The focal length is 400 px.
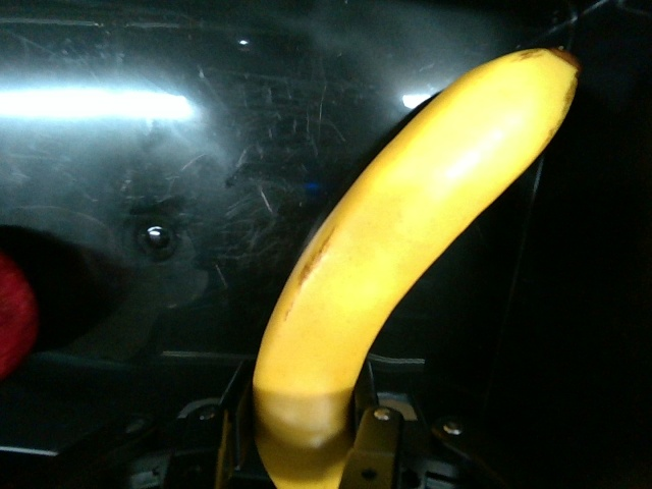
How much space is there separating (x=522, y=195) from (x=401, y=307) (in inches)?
2.58

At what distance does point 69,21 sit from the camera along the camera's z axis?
144 mm

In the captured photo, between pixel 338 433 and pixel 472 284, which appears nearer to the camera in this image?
pixel 338 433

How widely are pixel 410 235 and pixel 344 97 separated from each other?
0.214 ft

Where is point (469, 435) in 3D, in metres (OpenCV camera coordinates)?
(0.038, 0.051, 0.106)

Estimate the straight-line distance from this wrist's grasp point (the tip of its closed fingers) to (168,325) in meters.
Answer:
0.065

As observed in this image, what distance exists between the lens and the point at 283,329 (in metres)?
0.125

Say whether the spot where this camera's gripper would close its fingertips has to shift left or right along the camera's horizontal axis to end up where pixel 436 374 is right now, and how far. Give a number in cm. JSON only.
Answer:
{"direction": "right", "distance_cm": 5.7}

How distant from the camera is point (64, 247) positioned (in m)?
0.161

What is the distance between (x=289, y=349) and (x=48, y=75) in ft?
0.449

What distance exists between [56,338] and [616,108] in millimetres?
227

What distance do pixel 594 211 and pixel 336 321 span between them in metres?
0.091

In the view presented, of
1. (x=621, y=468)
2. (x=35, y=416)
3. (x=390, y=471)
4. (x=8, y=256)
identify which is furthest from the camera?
(x=35, y=416)

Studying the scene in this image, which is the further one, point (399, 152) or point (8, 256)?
point (8, 256)

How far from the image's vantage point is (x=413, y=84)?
0.483 feet

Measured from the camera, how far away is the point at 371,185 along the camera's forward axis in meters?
0.117

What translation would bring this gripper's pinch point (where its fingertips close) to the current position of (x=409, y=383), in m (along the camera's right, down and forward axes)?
(0.045, -0.003, 0.009)

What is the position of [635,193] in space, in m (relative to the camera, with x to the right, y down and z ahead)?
(0.089, -0.016, 0.114)

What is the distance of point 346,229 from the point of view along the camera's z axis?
0.117 m

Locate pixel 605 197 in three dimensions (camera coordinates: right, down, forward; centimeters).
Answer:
(8.7, -1.6, 12.3)

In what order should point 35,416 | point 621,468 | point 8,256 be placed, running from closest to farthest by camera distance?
point 621,468
point 8,256
point 35,416

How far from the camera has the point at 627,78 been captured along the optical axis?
11.9 cm

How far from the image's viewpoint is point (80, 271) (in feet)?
0.535

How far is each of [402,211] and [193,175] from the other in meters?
0.088

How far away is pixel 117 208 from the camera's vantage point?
15.8 centimetres

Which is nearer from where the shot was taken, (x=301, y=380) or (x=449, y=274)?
(x=301, y=380)
